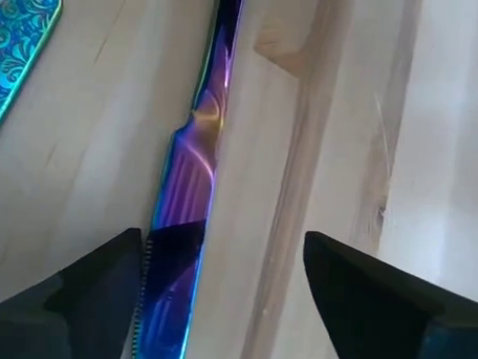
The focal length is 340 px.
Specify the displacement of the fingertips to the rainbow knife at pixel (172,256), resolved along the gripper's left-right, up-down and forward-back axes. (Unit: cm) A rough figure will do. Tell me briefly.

2 cm to the left, 0 cm down and 0 cm back in the hand's frame.

